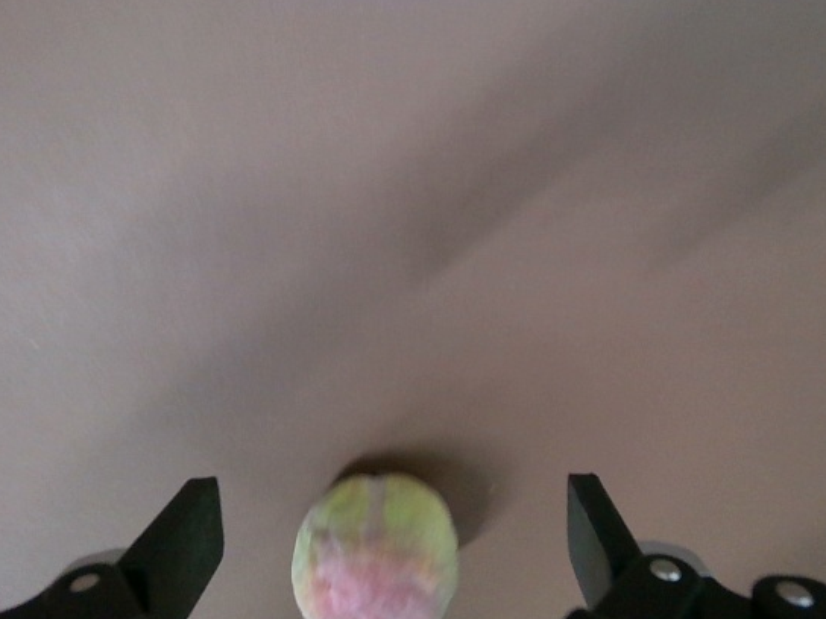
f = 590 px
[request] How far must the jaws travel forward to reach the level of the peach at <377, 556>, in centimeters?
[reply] 5.5 centimeters forward.
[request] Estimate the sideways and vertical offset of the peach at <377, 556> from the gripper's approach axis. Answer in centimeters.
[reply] 1.0 centimeters to the left, 5.6 centimeters down.
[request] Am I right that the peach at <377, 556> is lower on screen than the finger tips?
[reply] Yes.
